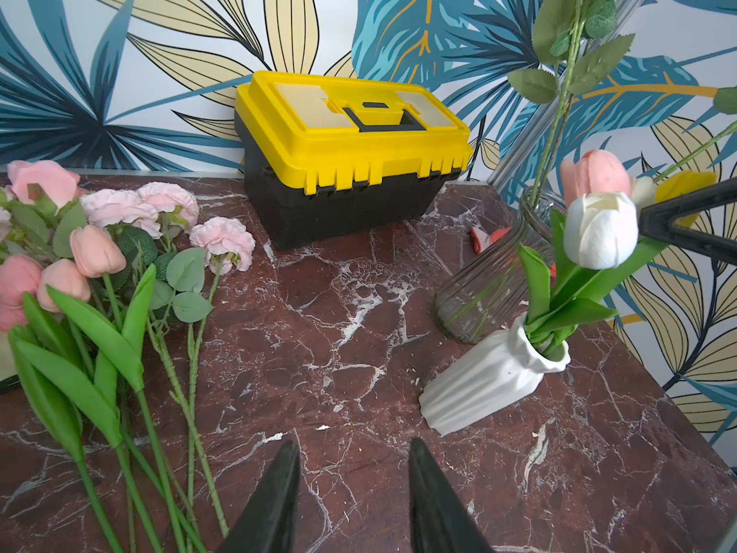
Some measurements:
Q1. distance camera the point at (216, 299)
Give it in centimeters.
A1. The depth is 38.6 cm.

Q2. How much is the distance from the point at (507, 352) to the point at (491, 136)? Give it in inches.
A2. approx 26.2 in

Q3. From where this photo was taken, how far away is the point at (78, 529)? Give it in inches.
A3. Depth: 9.2 in.

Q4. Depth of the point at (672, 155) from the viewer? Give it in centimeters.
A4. About 61.4 cm from the camera.

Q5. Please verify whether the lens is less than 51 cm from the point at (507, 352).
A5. yes

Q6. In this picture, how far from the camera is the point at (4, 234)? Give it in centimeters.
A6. The camera is 27.5 cm from the point at (4, 234).

